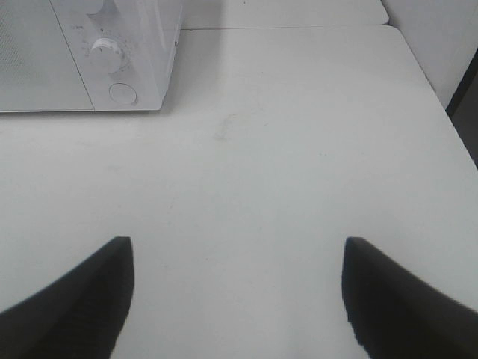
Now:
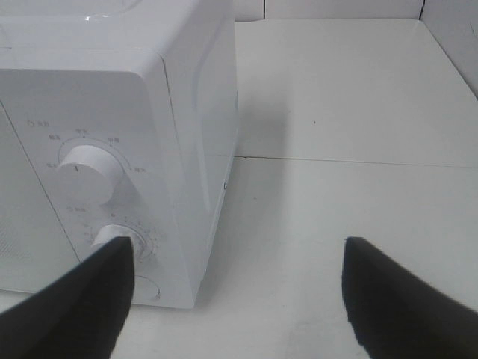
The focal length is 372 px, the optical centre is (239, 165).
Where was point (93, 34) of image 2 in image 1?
out of view
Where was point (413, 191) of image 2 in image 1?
[313, 42]
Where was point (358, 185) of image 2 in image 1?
[275, 41]
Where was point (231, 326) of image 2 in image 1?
[187, 120]
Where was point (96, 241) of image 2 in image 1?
[93, 48]
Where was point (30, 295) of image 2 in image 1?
[43, 116]
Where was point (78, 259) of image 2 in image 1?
[79, 74]
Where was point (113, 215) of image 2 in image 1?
[101, 29]
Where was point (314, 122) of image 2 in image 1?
[245, 2]
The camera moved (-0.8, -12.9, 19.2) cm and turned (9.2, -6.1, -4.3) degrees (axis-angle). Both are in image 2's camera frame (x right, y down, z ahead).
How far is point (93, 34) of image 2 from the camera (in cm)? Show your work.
In image 1: out of view, so can't triangulate
Depth: about 24.3 cm
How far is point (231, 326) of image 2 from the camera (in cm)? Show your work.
In image 1: (187, 120)
Lens distortion: small
Corrected for the turn = (187, 120) rotated by (-9.2, 6.1, 4.3) degrees = (228, 178)
Shift in y = 178 - 326 = -148 px
Pixels from centre = 178 - 165 = 13 px
Depth = (focal length * move down - pixels from centre * move ahead) / shift = (372 * (-12.9) - 13 * 19.2) / (-148) = (-4798.8 - 249.6) / (-148) = -5048.4 / (-148) = 34.1 cm
